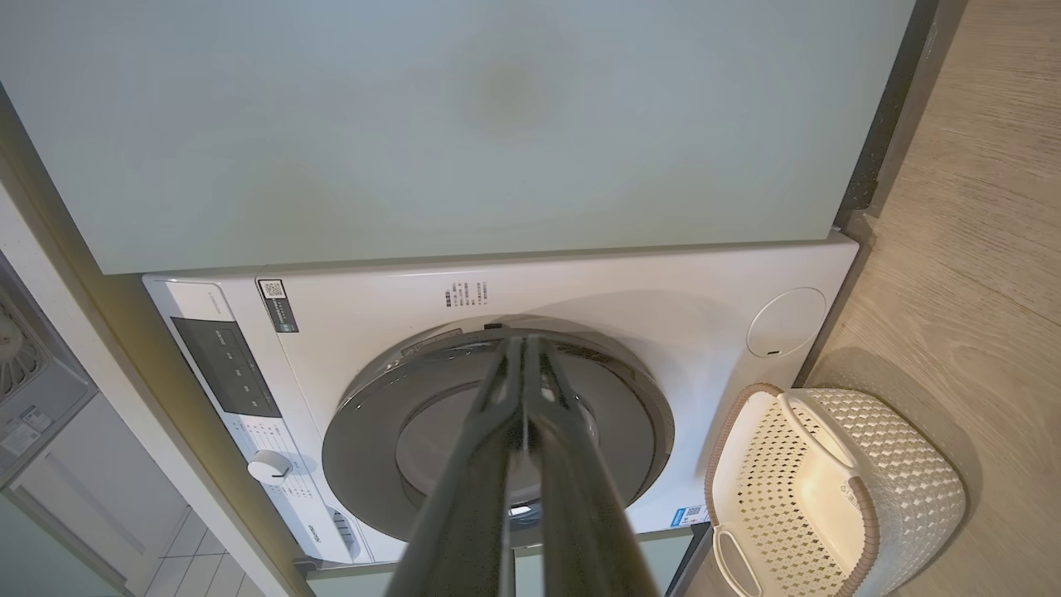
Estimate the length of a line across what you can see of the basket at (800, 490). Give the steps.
True span: about 31.6 cm
Opposite edges: (705, 490), (965, 490)
Span in pixels = 965 - 705 = 260 px
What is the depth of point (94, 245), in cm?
35.9
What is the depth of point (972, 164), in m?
0.38
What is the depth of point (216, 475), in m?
0.53
